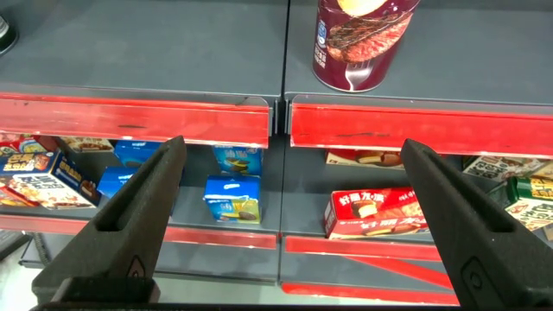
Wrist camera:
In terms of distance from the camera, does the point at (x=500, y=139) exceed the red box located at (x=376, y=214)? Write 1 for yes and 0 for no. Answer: 0
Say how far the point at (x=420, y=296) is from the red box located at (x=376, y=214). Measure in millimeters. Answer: 492
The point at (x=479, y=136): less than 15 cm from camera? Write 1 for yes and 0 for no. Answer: 0
